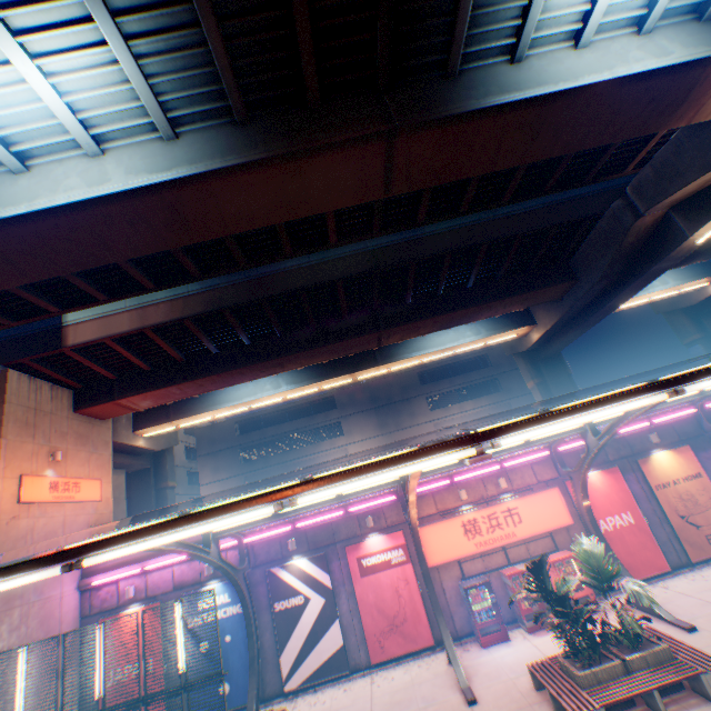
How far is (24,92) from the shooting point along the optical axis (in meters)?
7.27

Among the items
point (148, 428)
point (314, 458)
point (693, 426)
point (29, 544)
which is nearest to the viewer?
point (29, 544)

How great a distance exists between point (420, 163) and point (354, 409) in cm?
3158

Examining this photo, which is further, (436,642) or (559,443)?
(559,443)

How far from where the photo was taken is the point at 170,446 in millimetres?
26859

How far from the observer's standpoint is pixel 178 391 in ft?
62.0

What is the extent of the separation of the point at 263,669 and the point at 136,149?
18.6 metres

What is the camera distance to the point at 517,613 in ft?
46.7

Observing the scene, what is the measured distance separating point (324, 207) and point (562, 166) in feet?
30.9

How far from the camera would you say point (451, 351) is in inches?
983

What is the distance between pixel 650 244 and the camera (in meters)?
16.4

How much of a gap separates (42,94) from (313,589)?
17.7m

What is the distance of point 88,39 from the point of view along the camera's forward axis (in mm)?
6793

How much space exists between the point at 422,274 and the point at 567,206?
745cm

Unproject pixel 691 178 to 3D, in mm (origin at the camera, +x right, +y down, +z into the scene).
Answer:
(12031, -6343, 12727)

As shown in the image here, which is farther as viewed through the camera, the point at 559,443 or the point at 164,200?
the point at 559,443

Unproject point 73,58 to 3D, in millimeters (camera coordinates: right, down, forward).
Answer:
(-5452, -5754, 6883)

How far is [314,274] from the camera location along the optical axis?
16.1 metres

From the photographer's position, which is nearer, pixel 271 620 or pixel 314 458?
pixel 271 620

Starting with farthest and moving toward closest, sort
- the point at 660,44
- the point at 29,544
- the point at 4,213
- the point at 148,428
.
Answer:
the point at 148,428, the point at 29,544, the point at 660,44, the point at 4,213

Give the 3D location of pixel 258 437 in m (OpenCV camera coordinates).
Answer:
(-10.48, 8.81, 38.34)

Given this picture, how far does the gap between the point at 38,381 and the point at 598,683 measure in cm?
2287

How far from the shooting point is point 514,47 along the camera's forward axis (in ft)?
28.9
